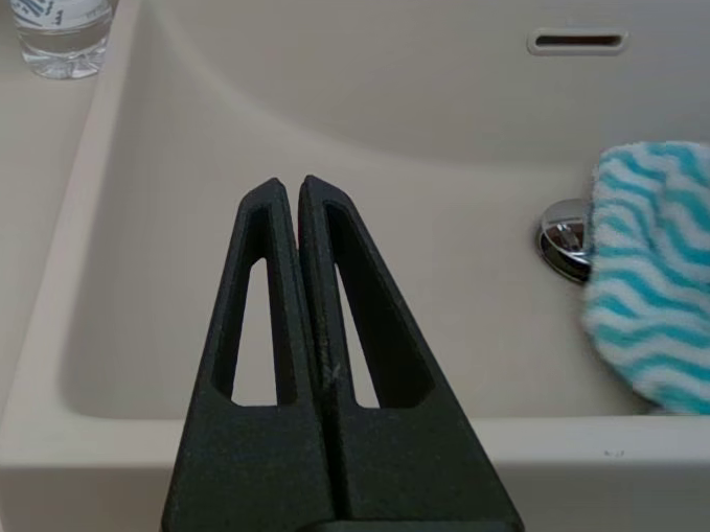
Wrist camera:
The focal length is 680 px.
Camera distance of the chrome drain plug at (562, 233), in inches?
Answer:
17.4 in, roughly.
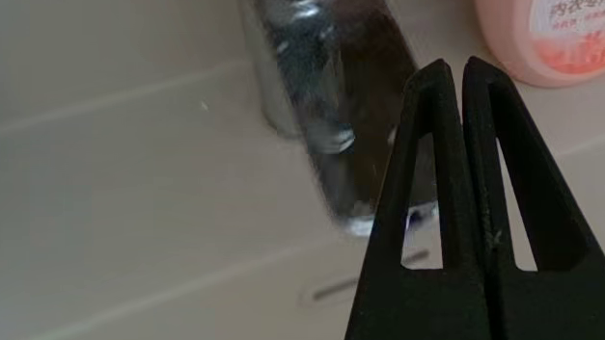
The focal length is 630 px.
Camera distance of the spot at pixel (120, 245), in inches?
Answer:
11.1 in, roughly.
